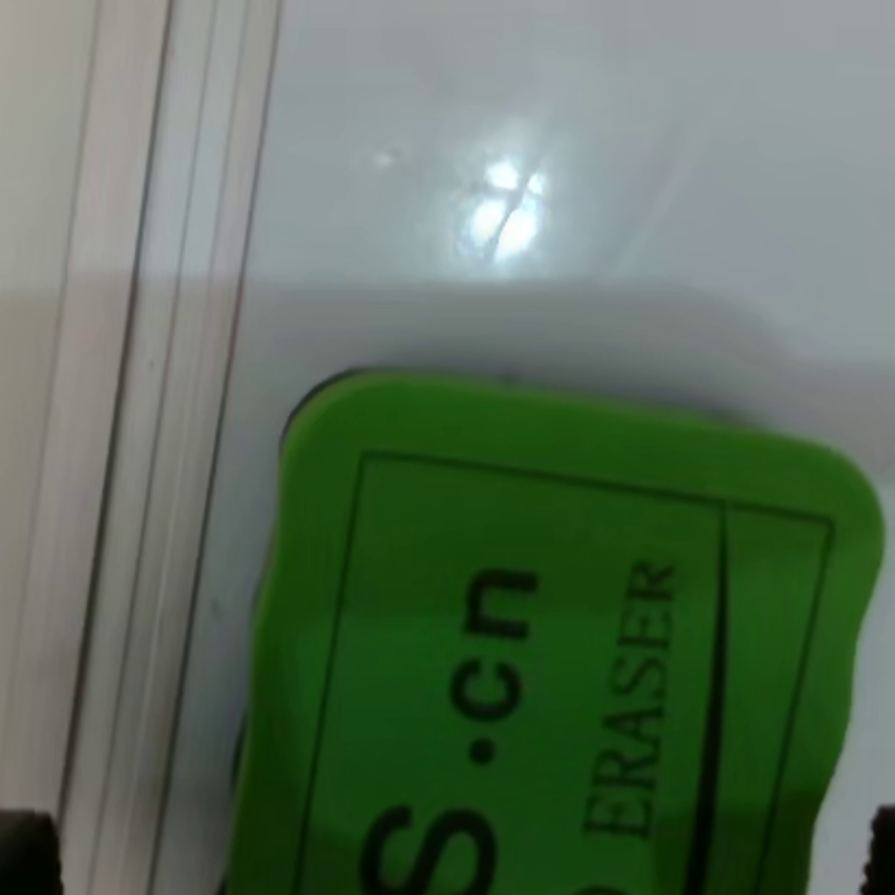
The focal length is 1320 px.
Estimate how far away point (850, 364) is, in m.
0.14
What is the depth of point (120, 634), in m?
0.14
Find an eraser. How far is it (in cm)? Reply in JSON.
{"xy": [573, 739], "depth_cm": 12.0}
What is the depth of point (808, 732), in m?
0.12
